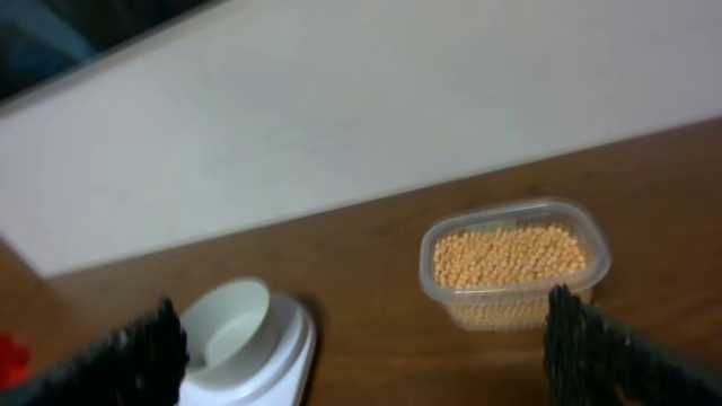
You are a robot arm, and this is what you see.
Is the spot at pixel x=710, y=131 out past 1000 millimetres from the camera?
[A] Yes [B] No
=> B
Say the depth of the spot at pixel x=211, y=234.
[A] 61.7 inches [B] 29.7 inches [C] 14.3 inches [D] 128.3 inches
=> B
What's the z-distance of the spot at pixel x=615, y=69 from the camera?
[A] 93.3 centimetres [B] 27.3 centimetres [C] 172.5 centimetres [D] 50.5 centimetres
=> D
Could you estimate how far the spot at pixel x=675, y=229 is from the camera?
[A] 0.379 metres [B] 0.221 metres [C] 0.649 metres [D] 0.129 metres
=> A
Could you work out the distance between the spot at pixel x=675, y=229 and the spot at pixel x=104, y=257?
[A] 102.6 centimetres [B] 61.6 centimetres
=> A
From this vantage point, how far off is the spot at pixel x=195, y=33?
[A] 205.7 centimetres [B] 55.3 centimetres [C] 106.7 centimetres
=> B
